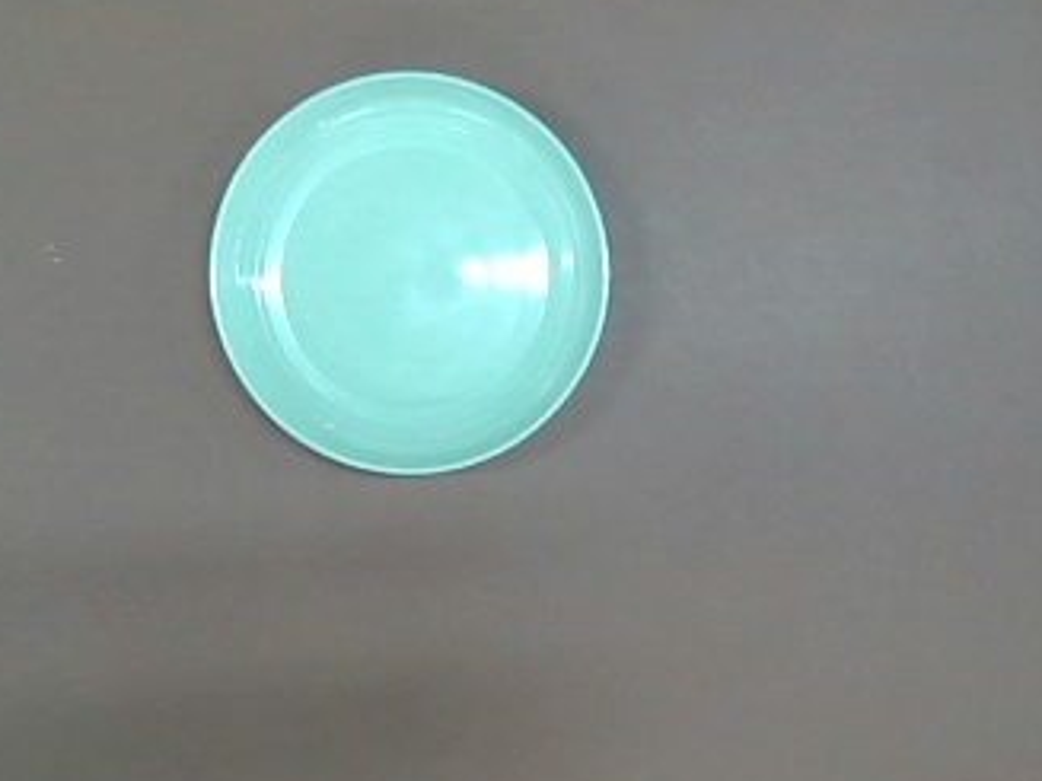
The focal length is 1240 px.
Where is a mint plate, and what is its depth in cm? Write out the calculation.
Pixel: (406, 275)
Edges: (208, 275), (610, 275)
Size in pixels = 610 - 208 = 402 px
Real size: about 20.0 cm
Distance = focal length * real size / size in pixels = 1240 * 20.0 / 402 = 61.7 cm
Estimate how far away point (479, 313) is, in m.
0.631
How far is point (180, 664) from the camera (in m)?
0.652
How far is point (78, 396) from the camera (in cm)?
64.1
